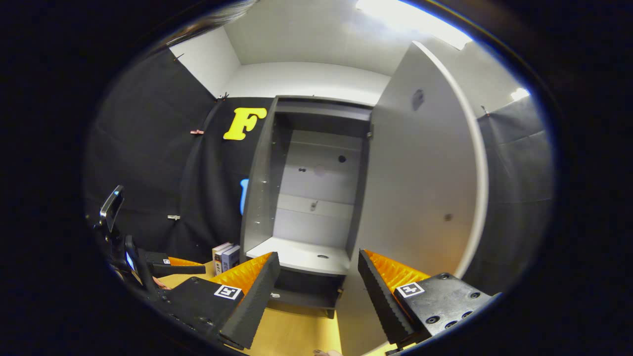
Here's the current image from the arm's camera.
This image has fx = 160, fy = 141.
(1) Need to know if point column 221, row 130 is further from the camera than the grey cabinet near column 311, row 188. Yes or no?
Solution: yes
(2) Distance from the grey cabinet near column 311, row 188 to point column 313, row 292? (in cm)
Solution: Somewhere around 51 cm.
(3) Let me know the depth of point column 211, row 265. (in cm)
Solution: 60 cm, roughly.
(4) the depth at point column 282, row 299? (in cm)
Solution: Depth: 40 cm.
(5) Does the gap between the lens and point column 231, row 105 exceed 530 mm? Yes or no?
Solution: yes
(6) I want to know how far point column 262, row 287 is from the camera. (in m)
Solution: It's roughly 0.08 m from the lens.
